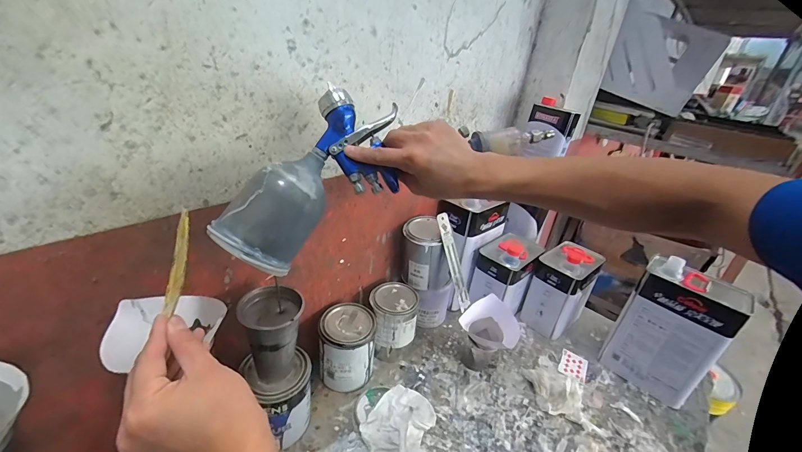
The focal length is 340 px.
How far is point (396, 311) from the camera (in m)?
0.684
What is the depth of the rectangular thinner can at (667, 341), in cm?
70.9
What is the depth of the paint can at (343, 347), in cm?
65.9
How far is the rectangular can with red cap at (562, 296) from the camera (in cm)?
85.7
